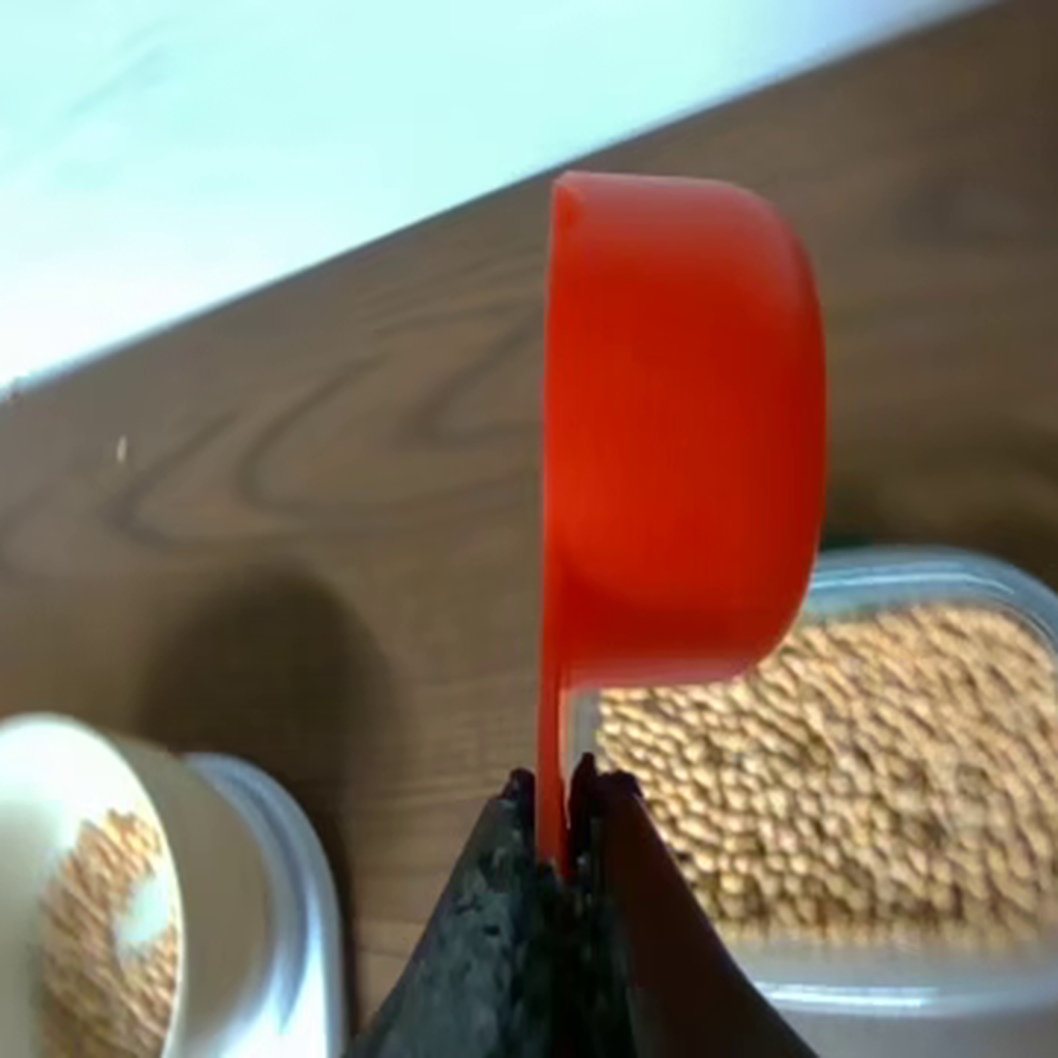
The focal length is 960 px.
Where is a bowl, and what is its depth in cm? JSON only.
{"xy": [827, 980], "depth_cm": 25.9}
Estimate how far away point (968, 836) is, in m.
0.266
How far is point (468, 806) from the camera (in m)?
0.389
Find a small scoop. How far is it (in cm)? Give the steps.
Pixel: (683, 342)
Edges: (545, 519), (818, 524)
Size in pixels = √((818 − 545)² + (524 − 519)²) = 273 px
Actual size ≈ 2.8 cm
Distance from the camera = focal length × actual size ÷ size in pixels = 960 × 2.8 ÷ 273 = 9.8 cm
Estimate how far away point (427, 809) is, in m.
0.398
